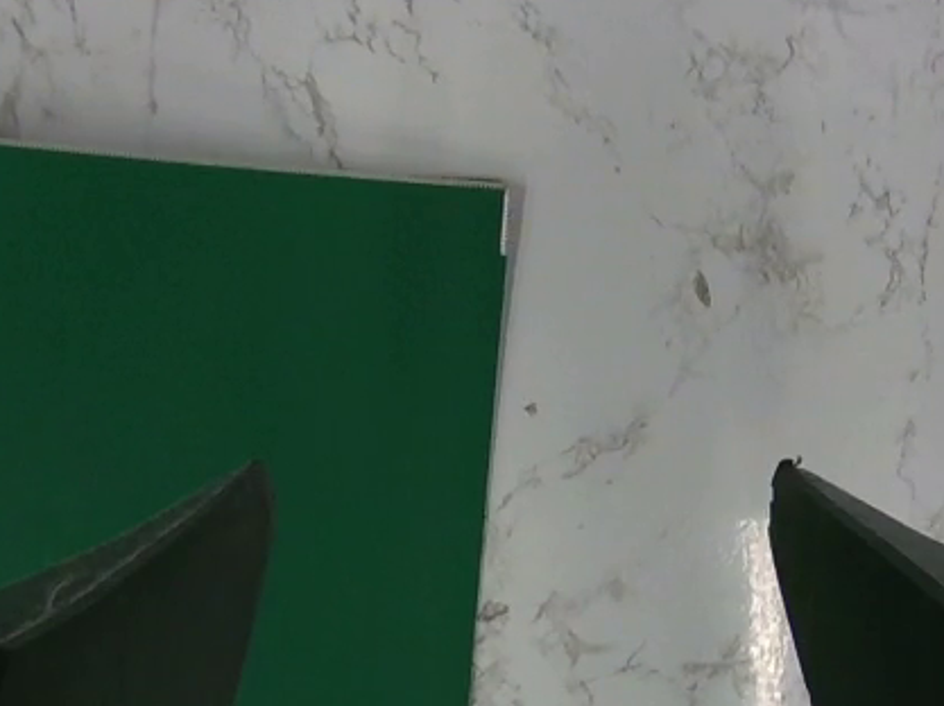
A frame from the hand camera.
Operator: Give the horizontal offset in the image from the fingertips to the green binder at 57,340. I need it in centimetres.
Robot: 17.6 cm left.
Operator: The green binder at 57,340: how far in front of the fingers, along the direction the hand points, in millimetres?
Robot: 144 mm.
